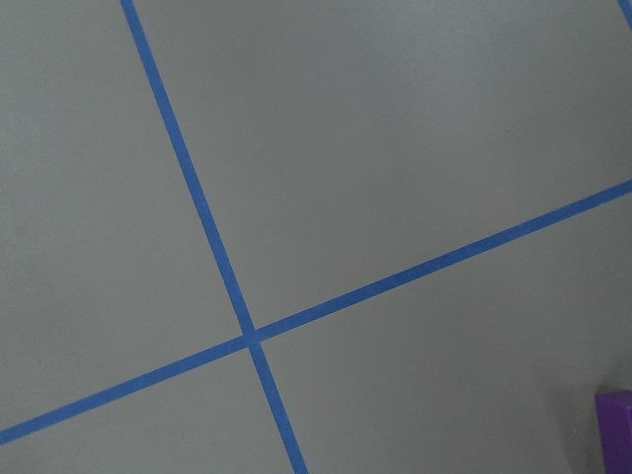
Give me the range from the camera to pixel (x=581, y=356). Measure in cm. Close to 36.6 cm.
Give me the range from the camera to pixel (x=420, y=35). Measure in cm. Close to 39.1 cm.
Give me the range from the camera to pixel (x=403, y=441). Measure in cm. Close to 35.8 cm.
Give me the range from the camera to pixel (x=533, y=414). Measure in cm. Close to 36.1 cm.
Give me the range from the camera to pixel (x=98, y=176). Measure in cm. Close to 37.5 cm.
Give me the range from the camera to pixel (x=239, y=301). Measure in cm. Close to 36.7 cm.
